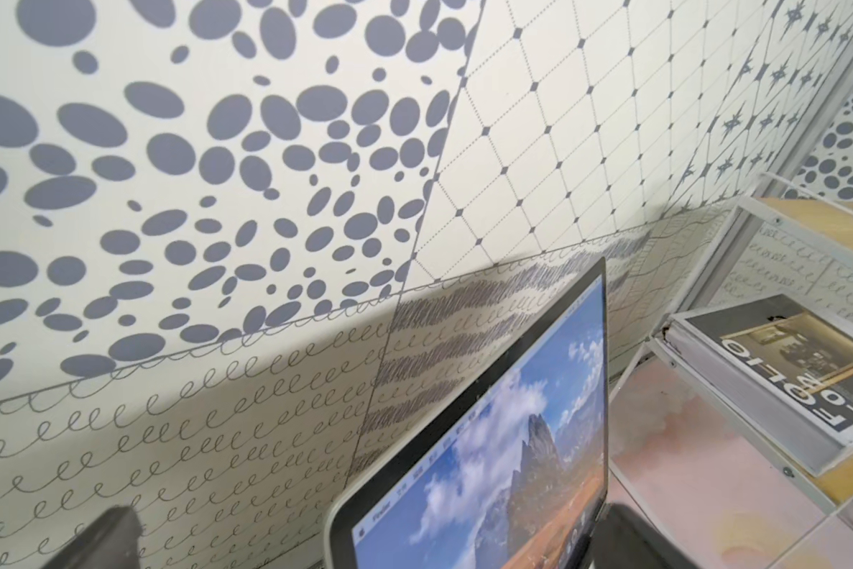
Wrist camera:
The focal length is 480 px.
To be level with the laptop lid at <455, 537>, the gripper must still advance 0.08 m.
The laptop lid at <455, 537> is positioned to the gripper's right.
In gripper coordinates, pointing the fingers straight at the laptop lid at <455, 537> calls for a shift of 0.04 m to the right and 0.11 m down.
